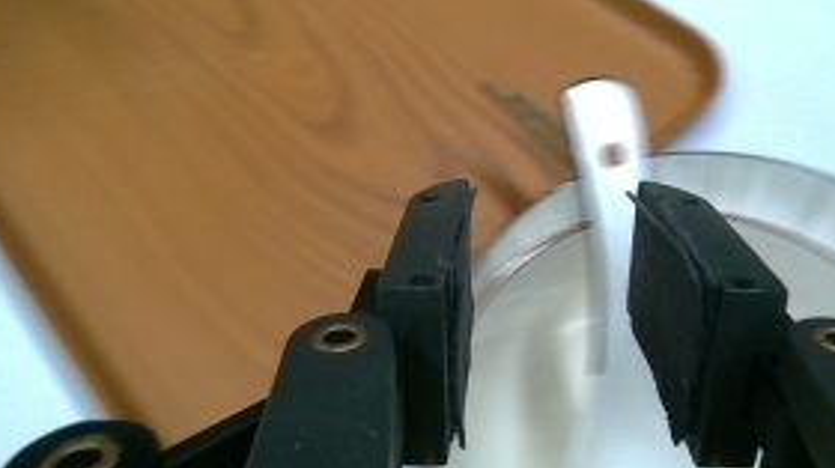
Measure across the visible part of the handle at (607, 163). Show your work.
Real size ≈ 5.5 cm
Edge pixels: (600, 78), (621, 310)
Size in the image = √((621 - 600)² + (310 - 78)²) = 233 px
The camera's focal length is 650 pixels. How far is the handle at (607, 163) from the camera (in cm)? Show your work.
Distance from the camera = focal length · real size / size in the image = 650 · 5.5 / 233 = 15.3 cm
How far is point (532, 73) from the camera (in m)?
0.287
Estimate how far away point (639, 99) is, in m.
0.281
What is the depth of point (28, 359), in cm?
20.6
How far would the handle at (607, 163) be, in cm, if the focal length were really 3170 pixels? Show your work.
Distance from the camera = focal length · real size / size in the image = 3170 · 5.5 / 233 = 74.8 cm
